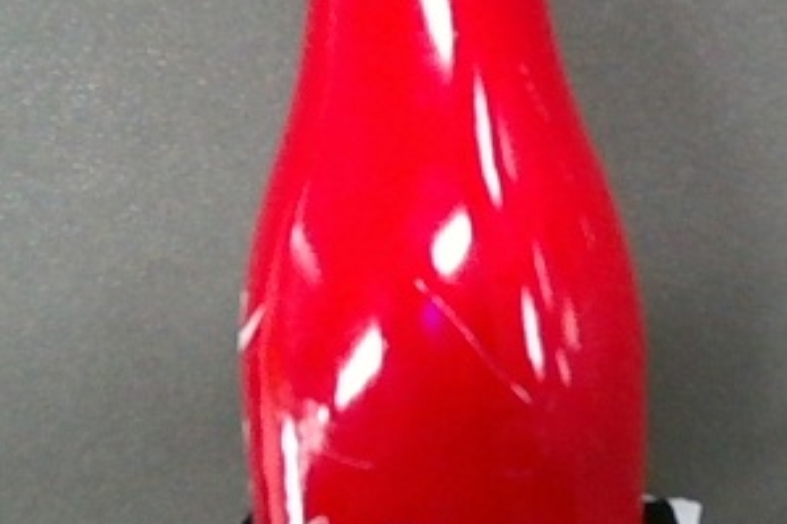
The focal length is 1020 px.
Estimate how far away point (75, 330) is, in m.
0.164
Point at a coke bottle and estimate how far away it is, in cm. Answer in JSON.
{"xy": [440, 330], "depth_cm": 10.3}
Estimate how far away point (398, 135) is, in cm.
10.4
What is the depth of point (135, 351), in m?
0.164
